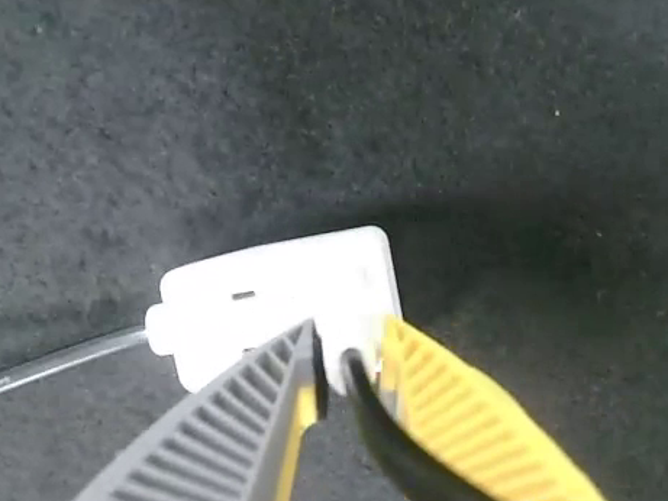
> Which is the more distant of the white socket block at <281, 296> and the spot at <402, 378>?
white socket block at <281, 296>
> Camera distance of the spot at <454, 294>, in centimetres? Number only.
15.4
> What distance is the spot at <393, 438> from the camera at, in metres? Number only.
0.097
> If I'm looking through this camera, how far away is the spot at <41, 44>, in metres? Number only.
0.156
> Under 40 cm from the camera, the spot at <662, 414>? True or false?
True.
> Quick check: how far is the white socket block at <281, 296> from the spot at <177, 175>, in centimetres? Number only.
4.3
